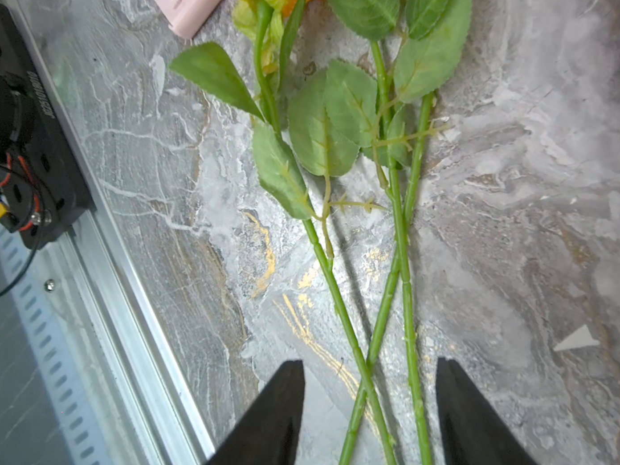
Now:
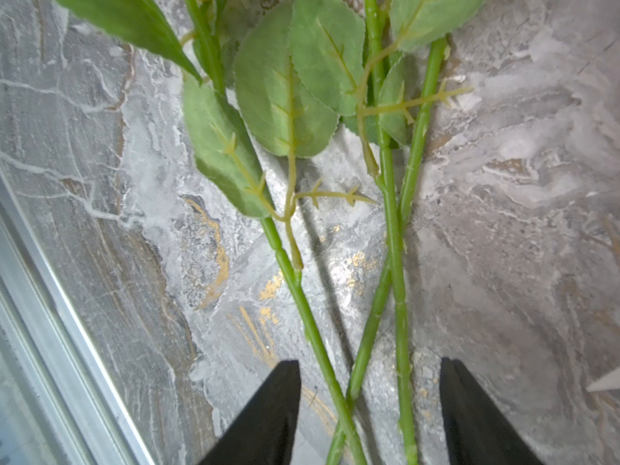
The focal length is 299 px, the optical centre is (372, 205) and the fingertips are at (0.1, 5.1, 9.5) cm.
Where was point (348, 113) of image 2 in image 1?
[366, 145]
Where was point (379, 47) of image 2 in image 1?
[387, 100]
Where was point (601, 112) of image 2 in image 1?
[546, 138]
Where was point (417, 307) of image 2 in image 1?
[420, 289]
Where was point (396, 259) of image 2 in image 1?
[403, 252]
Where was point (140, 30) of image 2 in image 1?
[238, 98]
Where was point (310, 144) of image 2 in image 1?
[339, 168]
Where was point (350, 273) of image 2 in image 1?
[368, 264]
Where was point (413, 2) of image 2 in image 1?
[409, 70]
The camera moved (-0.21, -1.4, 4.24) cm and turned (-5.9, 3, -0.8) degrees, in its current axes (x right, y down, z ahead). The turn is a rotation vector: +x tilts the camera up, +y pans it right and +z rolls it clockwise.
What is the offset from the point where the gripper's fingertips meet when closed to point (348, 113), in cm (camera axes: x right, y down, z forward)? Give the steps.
Same point in image 1: (366, 145)
Lens distortion: small
Without the rotation = (366, 145) rotated by (5.9, -3, 0.8) degrees = (351, 112)
Disparity in x = 351 − 348 = 3 px, too small to triangulate
Estimated depth ≈ 11.3 cm
Right of the camera ≈ -0.9 cm
Down from the camera ≈ -3.2 cm
From the fingertips = (right, down, depth) − fingertips = (-0.9, -3.2, 11.3) − (0.1, 5.1, 9.5) = (-1.0, -8.3, 1.8) cm
Between the fingers? no
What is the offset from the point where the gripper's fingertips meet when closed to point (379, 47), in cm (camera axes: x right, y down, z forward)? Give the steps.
Same point in image 1: (387, 100)
Lens distortion: small
Without the rotation = (387, 100) rotated by (5.9, -3, 0.8) degrees = (373, 64)
Disparity in y = 64 − 47 = 17 px
Pixels from centre = 64 − 205 = -141 px
Depth = (focal length × move down − pixels from centre × move ahead) ÷ disparity = (299 × (-1.4) − (-141) × 4.24) ÷ 17 = (-418.6 − (-597.84)) ÷ 17 = 179.24 ÷ 17 = 10.5 cm
Right of the camera ≈ 0.2 cm
Down from the camera ≈ -5.2 cm
From the fingertips = (right, down, depth) − fingertips = (0.2, -5.2, 10.5) − (0.1, 5.1, 9.5) = (0.1, -10.3, 1.0) cm
Between the fingers? no
